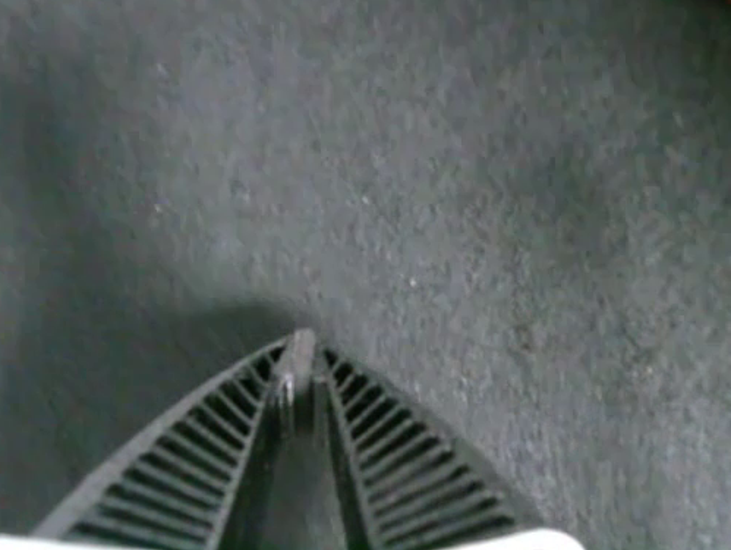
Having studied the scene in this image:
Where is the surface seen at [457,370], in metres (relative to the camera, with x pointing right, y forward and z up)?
(0.019, 0.137, -0.019)

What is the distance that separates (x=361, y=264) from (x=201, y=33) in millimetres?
63

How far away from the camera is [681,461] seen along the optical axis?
0.129 m

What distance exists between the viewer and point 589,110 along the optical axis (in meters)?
0.133

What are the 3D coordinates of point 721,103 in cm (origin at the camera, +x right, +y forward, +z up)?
(6.8, 12.9, 3.3)

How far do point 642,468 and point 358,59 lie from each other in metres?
0.100

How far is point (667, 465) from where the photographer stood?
130 millimetres

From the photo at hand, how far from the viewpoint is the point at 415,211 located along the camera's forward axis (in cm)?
13.9

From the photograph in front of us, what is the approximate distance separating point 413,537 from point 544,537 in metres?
0.016

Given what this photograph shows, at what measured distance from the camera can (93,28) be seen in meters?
0.153

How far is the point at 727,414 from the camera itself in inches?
5.04

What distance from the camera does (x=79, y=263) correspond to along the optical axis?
0.500 feet

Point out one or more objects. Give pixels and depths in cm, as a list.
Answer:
- dark cloth (192, 143): 14.8 cm

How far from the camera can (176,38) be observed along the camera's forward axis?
0.149 meters

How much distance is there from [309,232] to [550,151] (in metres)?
0.052
